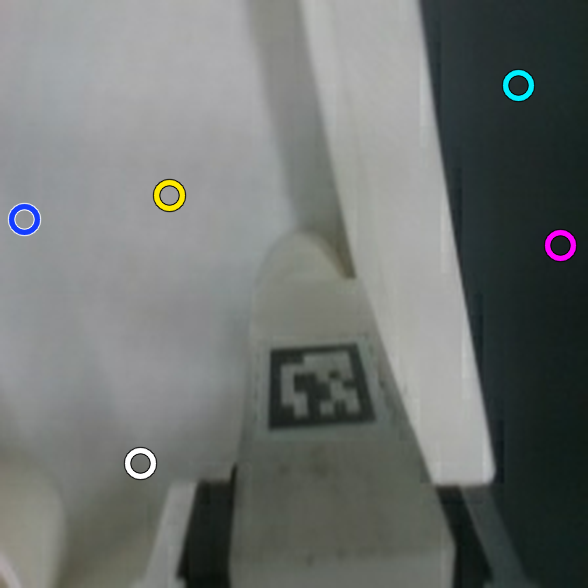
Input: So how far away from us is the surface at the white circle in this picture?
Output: That's 0.153 m.
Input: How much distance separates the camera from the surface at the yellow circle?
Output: That's 0.137 m.
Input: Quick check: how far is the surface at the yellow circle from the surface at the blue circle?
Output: It comes to 0.048 m.
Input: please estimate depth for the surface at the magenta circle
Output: Approximately 0.146 m.
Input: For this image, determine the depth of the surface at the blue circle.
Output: The surface at the blue circle sits about 0.137 m away.
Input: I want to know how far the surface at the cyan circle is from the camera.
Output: 0.136 m or so.
